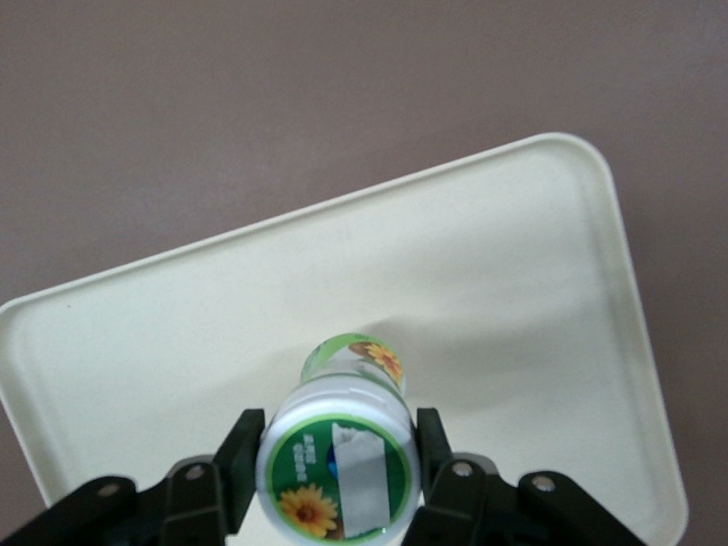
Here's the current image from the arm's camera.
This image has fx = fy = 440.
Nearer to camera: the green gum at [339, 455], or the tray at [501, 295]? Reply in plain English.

That would be the green gum.

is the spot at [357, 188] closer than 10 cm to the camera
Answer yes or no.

no

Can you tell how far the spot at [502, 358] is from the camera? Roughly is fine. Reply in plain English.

Its depth is about 27 cm.

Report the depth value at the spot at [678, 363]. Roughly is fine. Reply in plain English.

27 cm, roughly.

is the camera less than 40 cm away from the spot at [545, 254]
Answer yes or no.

yes

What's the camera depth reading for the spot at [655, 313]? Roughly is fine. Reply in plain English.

26 cm, roughly.

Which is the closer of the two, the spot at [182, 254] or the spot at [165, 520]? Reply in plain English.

It looks like the spot at [165, 520] is nearer.

